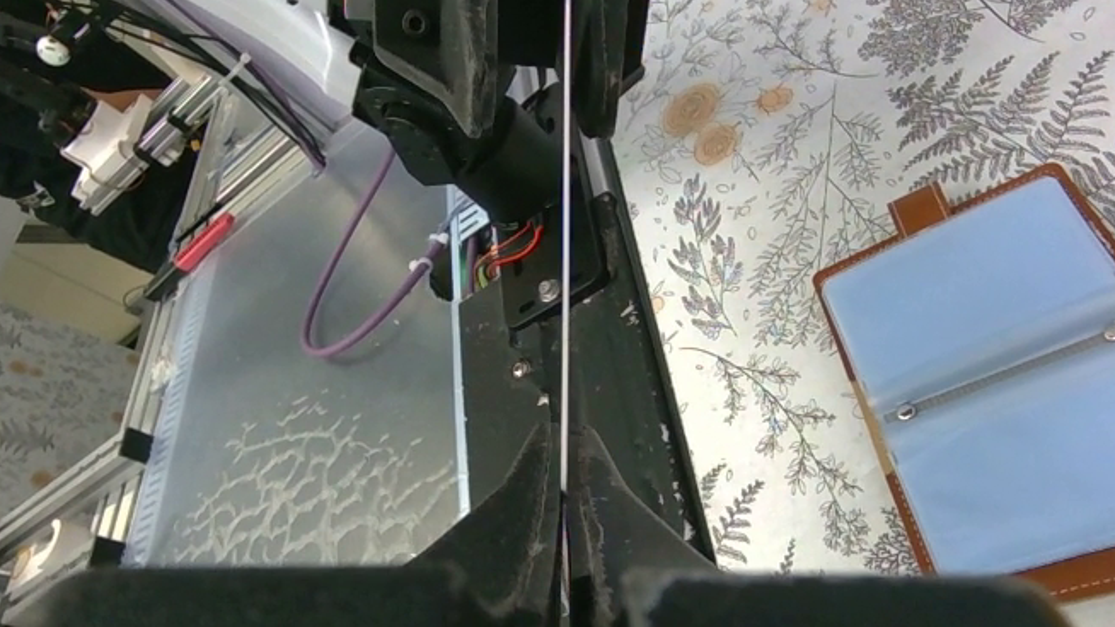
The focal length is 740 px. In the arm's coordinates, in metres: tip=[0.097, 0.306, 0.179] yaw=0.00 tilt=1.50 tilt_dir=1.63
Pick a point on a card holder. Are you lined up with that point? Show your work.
Card holder: pixel (1035, 443)
Where the gripper would land if lowered vertically: (849, 620)
Gap right in the picture ≈ 0.076 m
Gap up in the picture ≈ 0.044 m
Picture right, in the arm's axes = (cos(yaw), sin(yaw)) = (cos(0.00), sin(0.00)) = (1.000, 0.000)
Picture up, in the arm's axes = (-sin(yaw), cos(yaw)) = (0.000, 1.000)
Move = gap right × picture right + gap up × picture up = 0.076 × (1.000, 0.000) + 0.044 × (0.000, 1.000) = (0.076, 0.044) m
New position = tip + move = (0.097, 0.306) + (0.076, 0.044) = (0.173, 0.350) m
Length of the move = √(0.076² + 0.044²) = 0.088 m
Lined up (within 0.02 m)? 0.088 ≥ 0.02, so no
